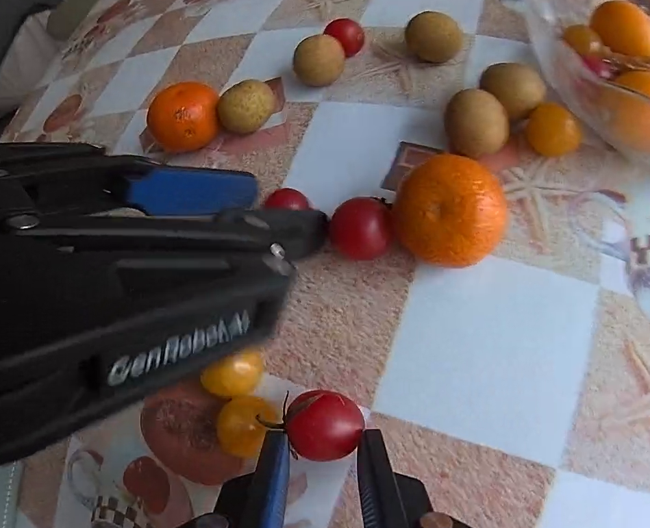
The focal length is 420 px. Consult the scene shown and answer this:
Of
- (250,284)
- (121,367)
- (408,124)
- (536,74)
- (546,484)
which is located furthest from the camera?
(408,124)

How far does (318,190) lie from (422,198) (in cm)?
5.9

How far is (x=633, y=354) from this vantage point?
0.112 m

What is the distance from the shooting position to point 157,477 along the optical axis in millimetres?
145

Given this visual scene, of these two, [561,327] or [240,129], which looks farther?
[240,129]

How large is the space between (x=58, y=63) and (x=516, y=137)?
0.461 m

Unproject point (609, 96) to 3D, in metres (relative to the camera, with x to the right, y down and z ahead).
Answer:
(0.094, -0.061, 0.110)

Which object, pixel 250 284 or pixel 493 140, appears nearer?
pixel 250 284

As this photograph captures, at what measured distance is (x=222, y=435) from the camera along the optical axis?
13.0cm

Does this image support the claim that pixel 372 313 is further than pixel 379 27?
No

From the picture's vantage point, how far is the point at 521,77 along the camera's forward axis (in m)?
0.142

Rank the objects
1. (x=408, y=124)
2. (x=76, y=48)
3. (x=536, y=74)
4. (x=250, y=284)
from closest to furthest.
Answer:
(x=250, y=284) < (x=536, y=74) < (x=408, y=124) < (x=76, y=48)

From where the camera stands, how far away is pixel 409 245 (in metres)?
0.135

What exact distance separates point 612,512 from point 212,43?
0.324 metres

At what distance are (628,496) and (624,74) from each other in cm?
15.2

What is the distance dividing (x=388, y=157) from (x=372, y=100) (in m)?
0.037

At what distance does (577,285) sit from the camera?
128 millimetres

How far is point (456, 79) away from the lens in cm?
17.8

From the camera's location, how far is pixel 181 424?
0.151m

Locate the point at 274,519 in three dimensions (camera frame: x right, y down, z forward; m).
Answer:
(-0.011, 0.054, 0.078)

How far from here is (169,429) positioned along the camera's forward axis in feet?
0.500

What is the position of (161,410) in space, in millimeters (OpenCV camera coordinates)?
(-68, 58, 156)

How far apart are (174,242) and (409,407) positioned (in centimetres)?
9.0
